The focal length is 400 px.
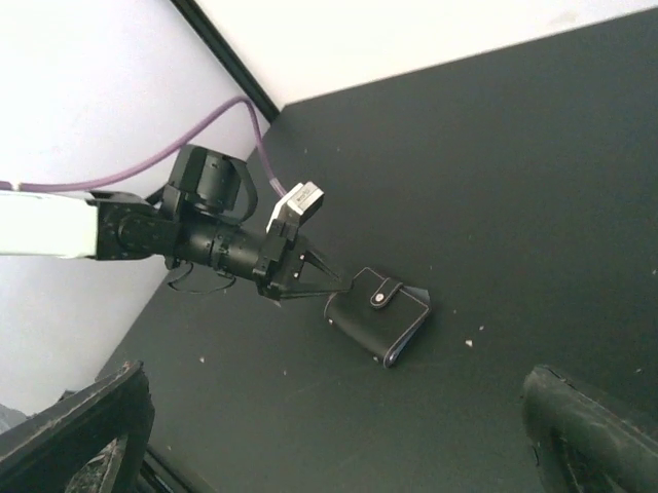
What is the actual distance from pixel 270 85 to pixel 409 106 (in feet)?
1.372

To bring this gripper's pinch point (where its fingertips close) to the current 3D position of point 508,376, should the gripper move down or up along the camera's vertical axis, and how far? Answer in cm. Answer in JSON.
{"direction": "down", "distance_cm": 7.3}

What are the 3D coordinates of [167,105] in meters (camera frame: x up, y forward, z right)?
(0.290, 0.812, -0.320)

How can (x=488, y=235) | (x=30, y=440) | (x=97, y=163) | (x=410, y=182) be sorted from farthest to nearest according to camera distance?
(x=97, y=163)
(x=410, y=182)
(x=488, y=235)
(x=30, y=440)

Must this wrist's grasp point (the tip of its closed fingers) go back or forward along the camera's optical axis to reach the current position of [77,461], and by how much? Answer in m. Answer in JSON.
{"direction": "back", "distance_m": 0.027}

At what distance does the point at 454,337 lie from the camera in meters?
0.375

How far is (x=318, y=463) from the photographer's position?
14.77 inches

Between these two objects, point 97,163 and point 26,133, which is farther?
point 97,163

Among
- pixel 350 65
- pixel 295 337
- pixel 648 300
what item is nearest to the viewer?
pixel 648 300

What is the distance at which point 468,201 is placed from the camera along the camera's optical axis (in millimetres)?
464

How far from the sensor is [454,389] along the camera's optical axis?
34.7 centimetres

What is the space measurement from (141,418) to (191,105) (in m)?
0.868

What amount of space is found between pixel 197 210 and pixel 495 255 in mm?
308

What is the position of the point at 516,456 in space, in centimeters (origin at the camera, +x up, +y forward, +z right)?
(-15.4, 29.3, 14.1)

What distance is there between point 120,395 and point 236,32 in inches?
36.40

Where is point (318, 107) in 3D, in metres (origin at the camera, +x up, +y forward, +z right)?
(0.297, 0.850, -0.014)

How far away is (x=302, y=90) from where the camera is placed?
91.5 centimetres

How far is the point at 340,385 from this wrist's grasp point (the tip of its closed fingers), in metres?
0.335

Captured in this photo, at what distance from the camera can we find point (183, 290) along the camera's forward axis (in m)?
0.693

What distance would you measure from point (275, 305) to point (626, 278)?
0.386m

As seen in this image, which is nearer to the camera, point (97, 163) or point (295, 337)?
point (295, 337)

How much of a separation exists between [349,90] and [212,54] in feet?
1.046

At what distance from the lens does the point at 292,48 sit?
0.825m

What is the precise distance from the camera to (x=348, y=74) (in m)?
0.820

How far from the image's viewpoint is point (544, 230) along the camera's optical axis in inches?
15.32

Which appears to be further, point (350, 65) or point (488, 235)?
point (350, 65)

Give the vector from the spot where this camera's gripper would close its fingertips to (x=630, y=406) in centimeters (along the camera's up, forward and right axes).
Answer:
(-7.6, 17.9, 20.8)
